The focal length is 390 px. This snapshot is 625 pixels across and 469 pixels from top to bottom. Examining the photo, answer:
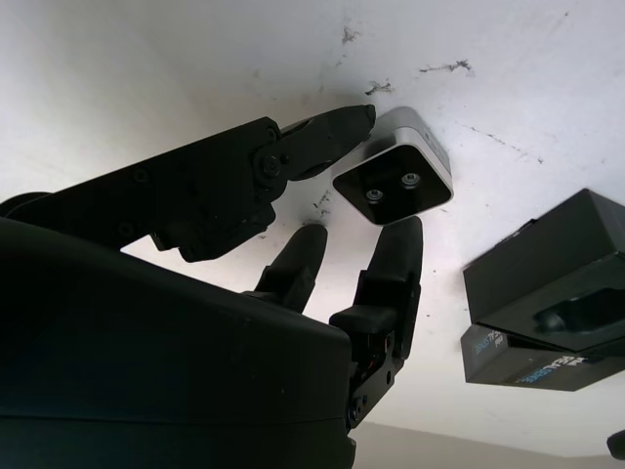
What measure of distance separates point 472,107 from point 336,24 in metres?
0.061

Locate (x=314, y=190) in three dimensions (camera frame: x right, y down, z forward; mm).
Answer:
(-3, -23, 195)

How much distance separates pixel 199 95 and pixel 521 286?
174 mm

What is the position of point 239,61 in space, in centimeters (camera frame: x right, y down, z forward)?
(-3.0, -6.4, 14.1)

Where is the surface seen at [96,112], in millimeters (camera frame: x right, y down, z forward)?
(-99, -54, 168)

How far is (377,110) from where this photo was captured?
15.2cm

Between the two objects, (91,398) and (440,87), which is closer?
(91,398)

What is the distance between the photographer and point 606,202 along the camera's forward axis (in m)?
0.175

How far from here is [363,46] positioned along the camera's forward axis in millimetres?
132

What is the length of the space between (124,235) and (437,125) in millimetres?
126

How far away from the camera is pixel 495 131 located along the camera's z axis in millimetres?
155

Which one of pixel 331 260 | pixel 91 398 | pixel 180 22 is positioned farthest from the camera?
pixel 331 260

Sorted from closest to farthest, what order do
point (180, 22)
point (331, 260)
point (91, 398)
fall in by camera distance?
point (91, 398)
point (180, 22)
point (331, 260)

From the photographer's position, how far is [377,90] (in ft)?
0.476

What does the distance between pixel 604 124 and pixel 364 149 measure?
0.094 metres

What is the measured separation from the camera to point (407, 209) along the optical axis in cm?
16.6

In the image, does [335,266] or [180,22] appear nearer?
[180,22]

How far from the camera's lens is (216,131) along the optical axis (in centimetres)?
16.9

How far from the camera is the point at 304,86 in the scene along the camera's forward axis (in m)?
0.146

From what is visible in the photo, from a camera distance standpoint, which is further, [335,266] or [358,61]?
[335,266]

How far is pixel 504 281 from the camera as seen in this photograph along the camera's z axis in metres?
0.201

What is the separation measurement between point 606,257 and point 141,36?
201 mm

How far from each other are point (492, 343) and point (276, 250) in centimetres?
16.1
